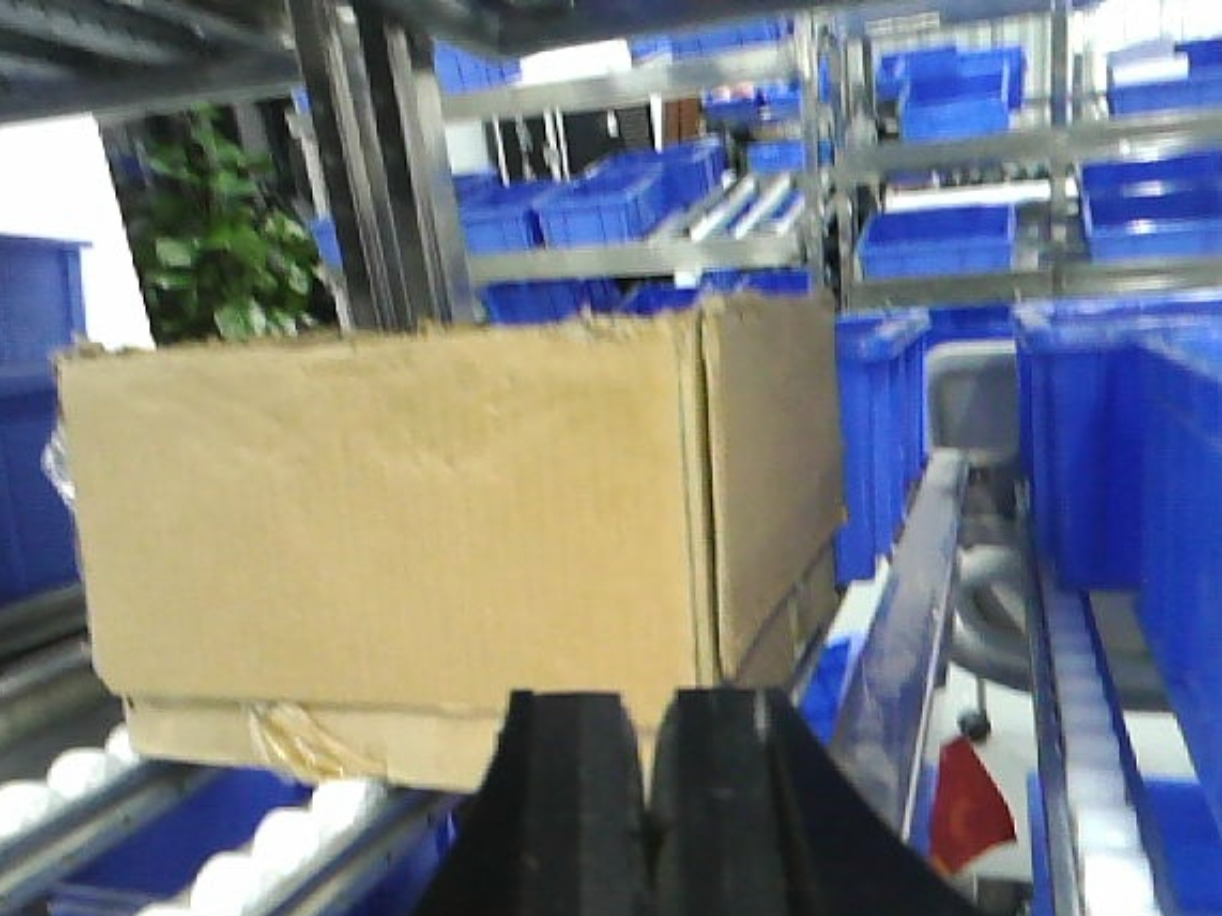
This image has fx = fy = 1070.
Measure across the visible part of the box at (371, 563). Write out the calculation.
Actual span ≈ 40.8 cm
Endpoints: (87, 590), (839, 520)
Apparent span = √((839 − 87)² + (590 − 520)²) = 755 px
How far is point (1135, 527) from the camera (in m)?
0.680
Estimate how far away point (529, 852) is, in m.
0.089
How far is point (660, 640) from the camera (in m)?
0.411
